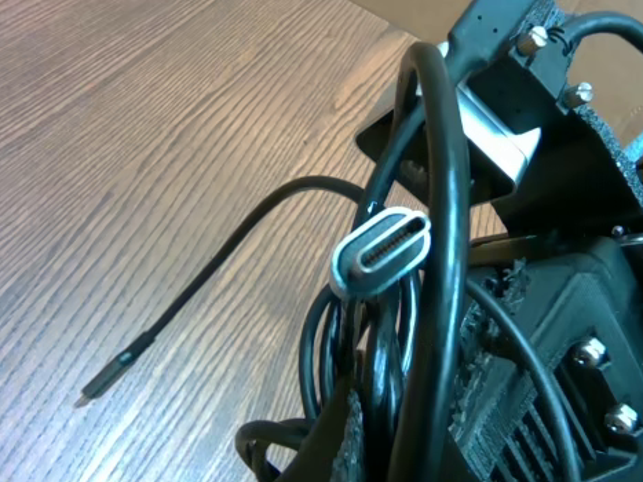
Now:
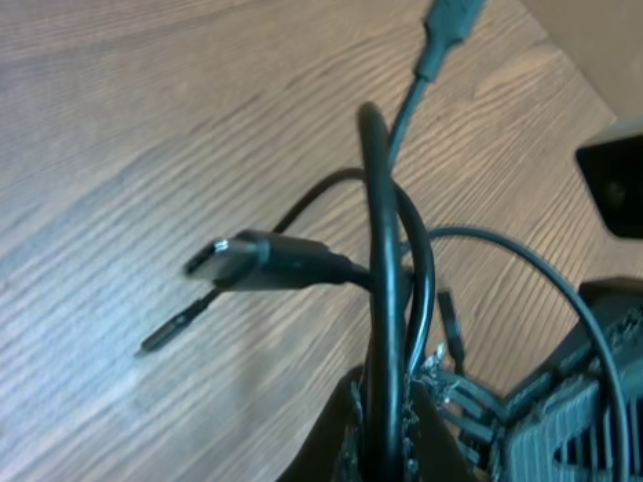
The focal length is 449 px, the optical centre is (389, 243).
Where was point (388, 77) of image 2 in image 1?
[241, 124]
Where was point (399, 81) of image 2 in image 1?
[255, 122]
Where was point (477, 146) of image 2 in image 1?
[354, 153]
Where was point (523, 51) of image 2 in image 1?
[370, 47]
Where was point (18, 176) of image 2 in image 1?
out of view
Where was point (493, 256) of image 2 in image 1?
hidden
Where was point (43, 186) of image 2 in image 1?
out of view
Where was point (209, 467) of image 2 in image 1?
out of view
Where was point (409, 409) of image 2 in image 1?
on the gripper
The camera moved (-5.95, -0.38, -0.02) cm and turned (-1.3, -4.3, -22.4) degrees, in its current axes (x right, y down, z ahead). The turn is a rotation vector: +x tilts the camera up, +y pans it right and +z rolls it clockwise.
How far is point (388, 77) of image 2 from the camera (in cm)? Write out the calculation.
Same point in image 1: (241, 124)
Lens distortion: small
With the camera's turn undone = (241, 124) rotated by (1.3, 4.3, 22.4) degrees = (333, 75)
Disparity in x = 333 - 388 = -55 px
Pixels from centre = 333 - 389 = -56 px
Depth = (focal length × move right - pixels from centre × move ahead) / disparity = (449 × (-5.95) - (-56) × (-0.02)) / (-55) = (-2671.55 - 1.12) / (-55) = -2672.67 / (-55) = 48.6 cm
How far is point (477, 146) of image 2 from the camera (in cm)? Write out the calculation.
Same point in image 1: (354, 153)
Lens distortion: small
With the camera's turn undone = (354, 153) rotated by (1.3, 4.3, 22.4) degrees = (426, 143)
Disparity in x = 426 - 477 = -51 px
Pixels from centre = 426 - 389 = 37 px
Depth = (focal length × move right - pixels from centre × move ahead) / disparity = (449 × (-5.95) - 37 × (-0.02)) / (-51) = (-2671.55 - (-0.74)) / (-51) = -2670.81 / (-51) = 52.4 cm
